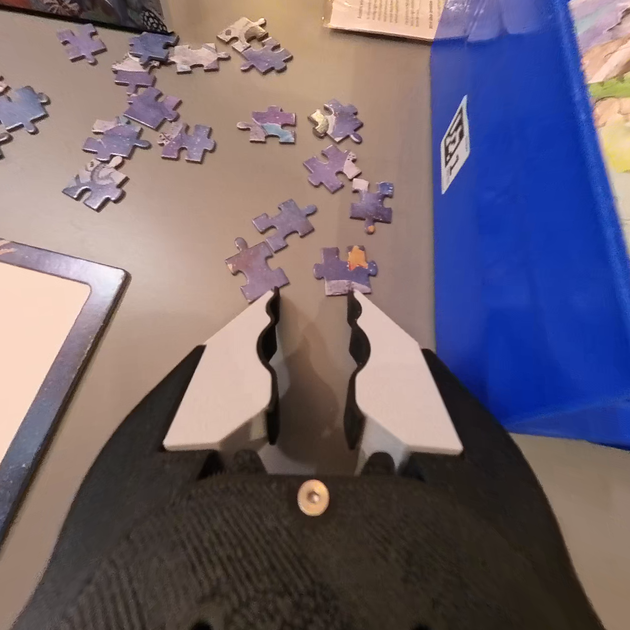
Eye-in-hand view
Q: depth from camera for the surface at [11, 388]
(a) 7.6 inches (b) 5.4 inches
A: b
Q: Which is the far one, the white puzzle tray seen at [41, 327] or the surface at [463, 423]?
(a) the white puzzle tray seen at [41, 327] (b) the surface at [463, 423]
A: a
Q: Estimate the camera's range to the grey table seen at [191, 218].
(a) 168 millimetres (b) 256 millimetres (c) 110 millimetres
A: a
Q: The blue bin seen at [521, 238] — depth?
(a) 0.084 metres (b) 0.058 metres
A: a
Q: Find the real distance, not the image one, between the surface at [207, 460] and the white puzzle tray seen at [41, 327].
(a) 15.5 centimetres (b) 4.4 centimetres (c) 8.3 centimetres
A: a
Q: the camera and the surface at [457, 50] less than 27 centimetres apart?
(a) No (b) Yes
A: b
